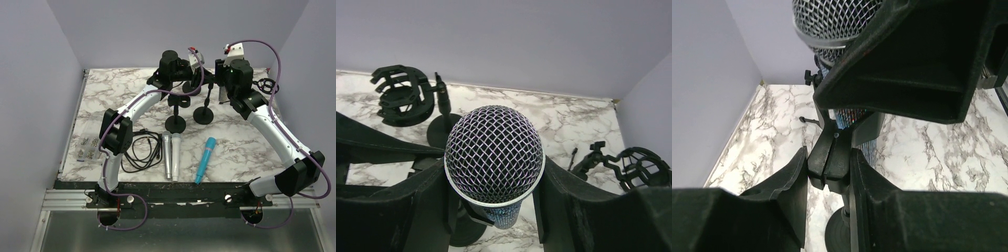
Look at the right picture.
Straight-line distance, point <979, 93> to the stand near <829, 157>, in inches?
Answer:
About 23.6 inches
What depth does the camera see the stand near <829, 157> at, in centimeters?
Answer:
About 13.4 centimeters
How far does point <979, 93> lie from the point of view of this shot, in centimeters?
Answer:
About 57.0 centimeters
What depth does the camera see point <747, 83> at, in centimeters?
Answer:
About 63.9 centimeters
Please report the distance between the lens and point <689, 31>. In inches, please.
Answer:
About 16.9 inches
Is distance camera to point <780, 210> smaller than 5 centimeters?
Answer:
No
